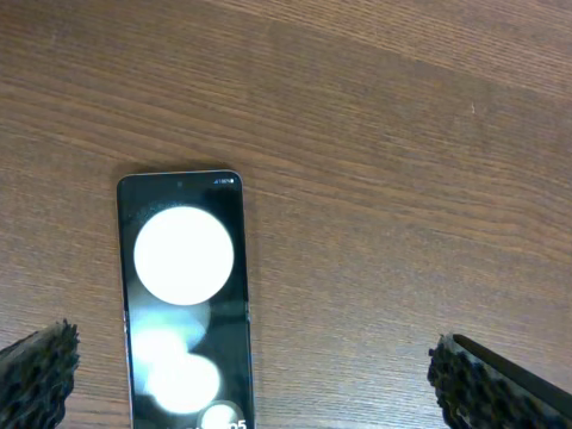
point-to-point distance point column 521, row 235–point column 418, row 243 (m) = 0.073
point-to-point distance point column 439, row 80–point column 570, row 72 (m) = 0.097
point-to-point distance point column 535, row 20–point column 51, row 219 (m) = 0.336
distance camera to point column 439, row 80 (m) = 0.257
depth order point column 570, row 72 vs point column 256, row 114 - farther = point column 570, row 72
